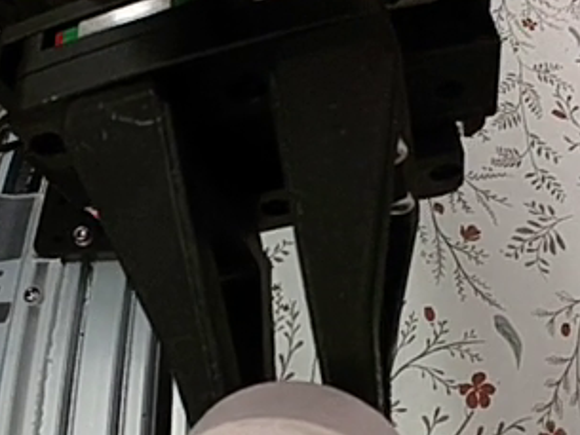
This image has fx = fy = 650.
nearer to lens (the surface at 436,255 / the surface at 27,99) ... the surface at 27,99
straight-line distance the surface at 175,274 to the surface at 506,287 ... 11.3 inches
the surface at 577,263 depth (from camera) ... 14.0 inches
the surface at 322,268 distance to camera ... 3.8 inches
